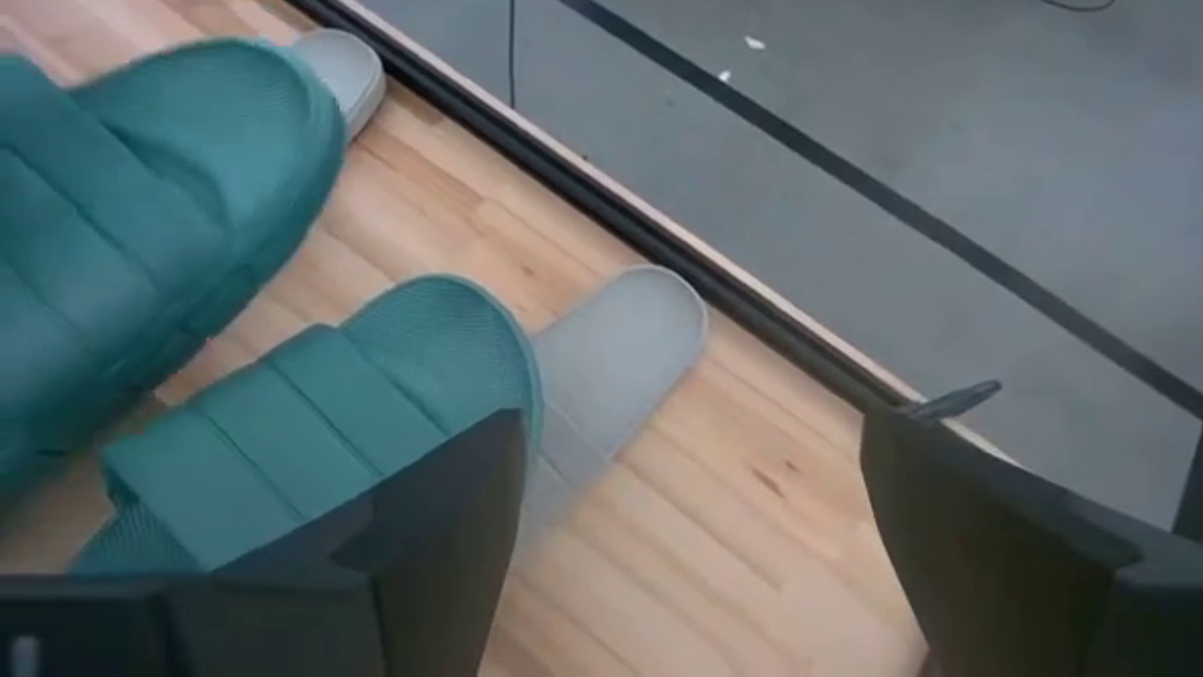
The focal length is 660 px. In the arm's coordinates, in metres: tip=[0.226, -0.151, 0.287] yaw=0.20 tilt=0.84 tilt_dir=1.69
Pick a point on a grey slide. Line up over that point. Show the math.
Grey slide: pixel (621, 346)
Where the gripper would land: (614, 591)
Offset right in the picture ≈ 0.000 m
Offset up in the picture ≈ 0.145 m
Picture right, in the arm's axes = (cos(yaw), sin(yaw)) = (cos(0.20), sin(0.20)) = (0.980, 0.199)
Picture up, in the arm's axes = (-sin(yaw), cos(yaw)) = (-0.199, 0.980)
Move = offset right · picture right + offset up · picture up = 0.000 · (0.980, 0.199) + 0.145 · (-0.199, 0.980) = (-0.029, 0.142) m
Target = tip + move = (0.226, -0.151) + (-0.029, 0.142) = (0.197, -0.009) m
Distance to move = √((-0.029)² + 0.142²) = 0.145 m
Lined up before moving (within 0.02 m)? 0.145 ≥ 0.02, so no
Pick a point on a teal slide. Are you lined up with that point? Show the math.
Teal slide: pixel (308, 427)
Where the gripper would land: (614, 591)
Offset right in the picture ≈ -0.104 m
Offset up in the picture ≈ 0.028 m
Picture right, in the arm's axes = (cos(yaw), sin(yaw)) = (cos(0.20), sin(0.20)) = (0.980, 0.199)
Picture up, in the arm's axes = (-sin(yaw), cos(yaw)) = (-0.199, 0.980)
Move = offset right · picture right + offset up · picture up = -0.104 · (0.980, 0.199) + 0.028 · (-0.199, 0.980) = (-0.107, 0.007) m
Target = tip + move = (0.226, -0.151) + (-0.107, 0.007) = (0.119, -0.144) m
Distance to move = √((-0.107)² + 0.007²) = 0.107 m
Lined up (within 0.02 m)? 0.107 ≥ 0.02, so no
